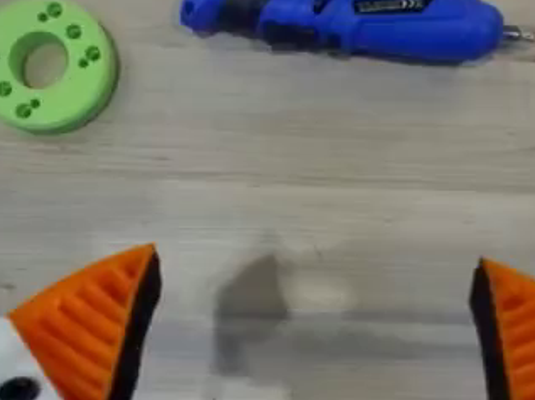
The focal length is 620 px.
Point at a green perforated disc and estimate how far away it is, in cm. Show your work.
Position in the image: (41, 21)
Edge pixels: (14, 125), (75, 3)
Size in the image = √((75 - 14)² + (125 - 3)²) = 136 px
Real size ≈ 8.9 cm
Depth = focal length · real size / size in the image = 620 · 8.9 / 136 = 40.6 cm
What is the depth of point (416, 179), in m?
0.417
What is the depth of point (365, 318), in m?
0.409
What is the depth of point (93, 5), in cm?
42.3
